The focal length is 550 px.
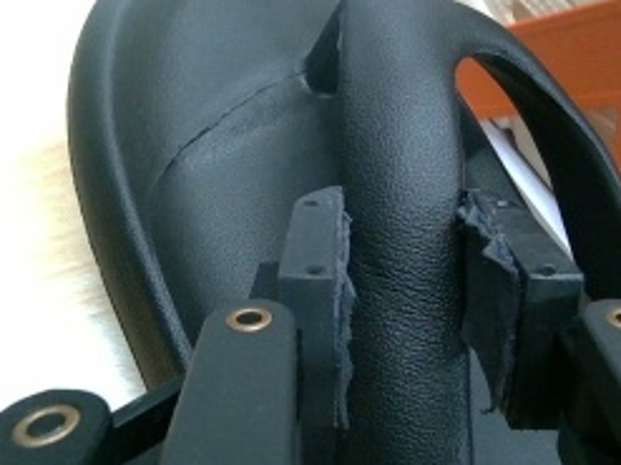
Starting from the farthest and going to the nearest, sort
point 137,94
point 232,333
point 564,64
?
point 564,64
point 137,94
point 232,333

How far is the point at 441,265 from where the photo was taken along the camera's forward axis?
97 mm

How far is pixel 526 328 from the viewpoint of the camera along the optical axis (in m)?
0.074

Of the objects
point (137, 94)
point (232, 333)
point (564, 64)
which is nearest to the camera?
point (232, 333)

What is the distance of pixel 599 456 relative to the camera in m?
0.065

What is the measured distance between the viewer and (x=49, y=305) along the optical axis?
0.498 ft

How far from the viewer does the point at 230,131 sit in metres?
0.156

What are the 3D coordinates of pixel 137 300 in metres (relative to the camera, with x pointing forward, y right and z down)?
(0.114, -0.035, 0.014)

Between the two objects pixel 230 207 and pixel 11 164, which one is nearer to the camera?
pixel 230 207

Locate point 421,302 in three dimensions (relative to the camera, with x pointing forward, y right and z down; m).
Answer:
(0.095, 0.020, 0.012)

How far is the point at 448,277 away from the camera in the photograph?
0.097 m

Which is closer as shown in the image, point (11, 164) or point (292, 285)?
point (292, 285)

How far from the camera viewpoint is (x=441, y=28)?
5.32 inches

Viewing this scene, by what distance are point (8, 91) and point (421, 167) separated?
144 mm

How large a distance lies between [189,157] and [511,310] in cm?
9.7

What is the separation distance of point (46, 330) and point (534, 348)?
4.93 inches

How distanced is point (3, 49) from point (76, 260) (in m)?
0.082

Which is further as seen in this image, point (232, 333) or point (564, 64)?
point (564, 64)

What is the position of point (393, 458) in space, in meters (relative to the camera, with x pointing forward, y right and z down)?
(0.089, 0.014, 0.037)

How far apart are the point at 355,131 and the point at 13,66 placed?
13.3 cm

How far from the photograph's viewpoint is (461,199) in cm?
10.5

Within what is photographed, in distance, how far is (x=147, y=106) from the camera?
141 millimetres

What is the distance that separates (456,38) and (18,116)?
0.442 feet
